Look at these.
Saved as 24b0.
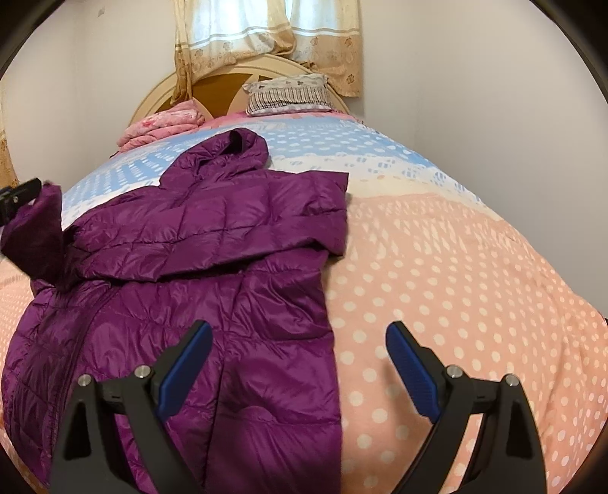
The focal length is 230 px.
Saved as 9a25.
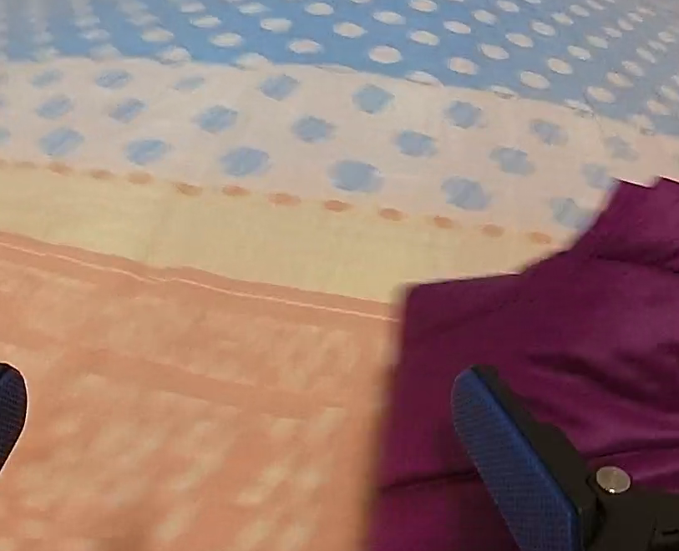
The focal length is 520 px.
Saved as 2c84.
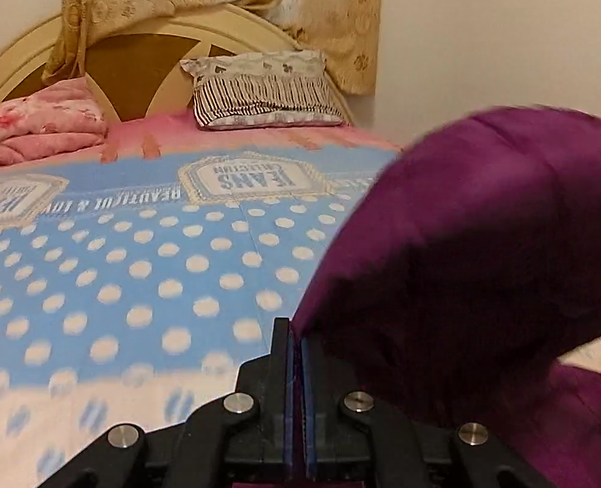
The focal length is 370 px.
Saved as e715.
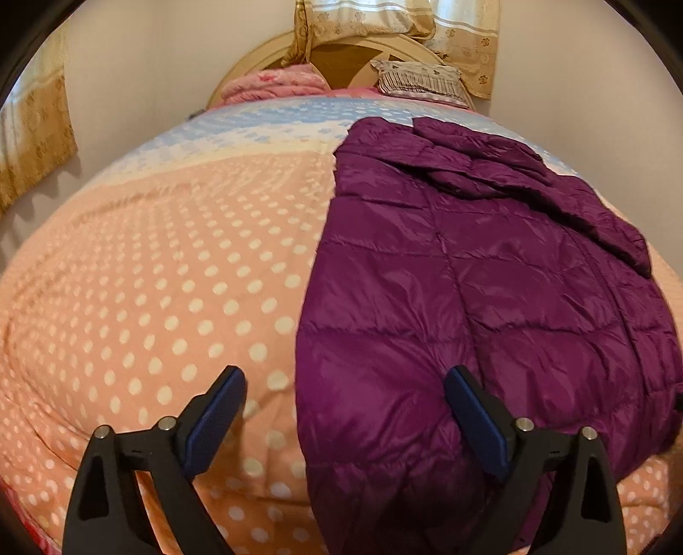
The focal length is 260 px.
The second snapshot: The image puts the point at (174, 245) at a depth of 28.1cm.
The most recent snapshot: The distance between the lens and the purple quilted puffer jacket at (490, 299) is 12.2cm.
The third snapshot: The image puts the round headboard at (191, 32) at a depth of 124.9cm.
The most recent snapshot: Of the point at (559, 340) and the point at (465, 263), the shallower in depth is the point at (559, 340).
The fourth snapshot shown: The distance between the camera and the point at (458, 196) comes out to 21.1cm.
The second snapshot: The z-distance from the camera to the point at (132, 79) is 38.6cm.
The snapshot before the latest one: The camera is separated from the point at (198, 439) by 6.5cm.
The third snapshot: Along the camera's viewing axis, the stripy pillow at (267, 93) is 126.5cm out.
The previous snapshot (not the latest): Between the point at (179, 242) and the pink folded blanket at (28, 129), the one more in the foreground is the point at (179, 242).
